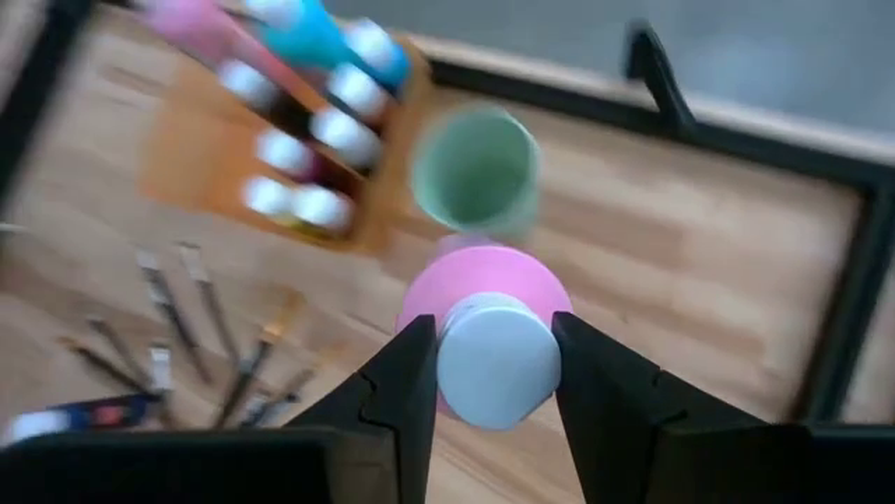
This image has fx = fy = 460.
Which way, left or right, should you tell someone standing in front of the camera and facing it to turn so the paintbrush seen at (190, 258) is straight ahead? right
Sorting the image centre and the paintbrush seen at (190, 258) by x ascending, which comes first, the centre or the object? the object
